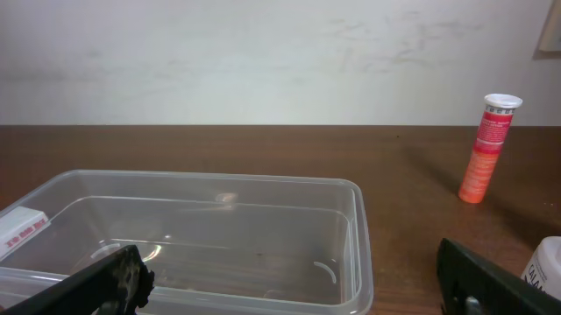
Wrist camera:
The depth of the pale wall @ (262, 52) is 22.4 inches.
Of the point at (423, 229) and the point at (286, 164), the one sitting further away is the point at (286, 164).
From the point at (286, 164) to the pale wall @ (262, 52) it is 9.4 inches.
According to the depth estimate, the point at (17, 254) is 10.1 inches from the camera.
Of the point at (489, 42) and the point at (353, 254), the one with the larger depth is the point at (489, 42).
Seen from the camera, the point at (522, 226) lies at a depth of 12.9 inches.
